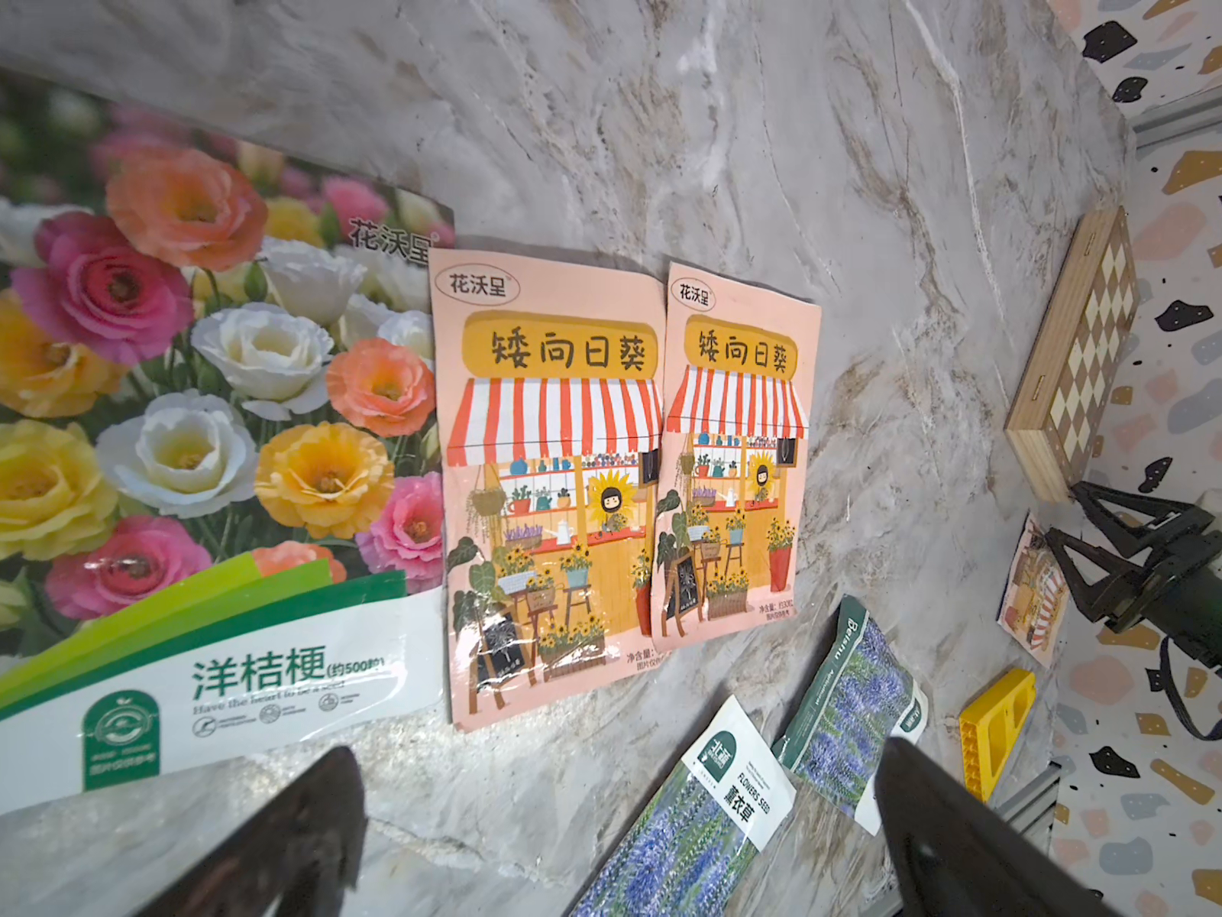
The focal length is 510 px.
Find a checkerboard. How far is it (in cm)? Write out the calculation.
Pixel: (1091, 307)
Edges: (1033, 487), (1126, 223)
Size in pixels = sqrt((1126 - 1033)**2 + (487 - 223)**2) = 280 px
Actual size ~ 26.2 cm
Distance from the camera = focal length * actual size / size in pixels = 510 * 26.2 / 280 = 47.7 cm
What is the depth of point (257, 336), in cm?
15.5
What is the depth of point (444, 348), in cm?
18.3
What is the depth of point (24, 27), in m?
0.126
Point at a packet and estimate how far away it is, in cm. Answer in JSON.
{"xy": [719, 807], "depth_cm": 29.5}
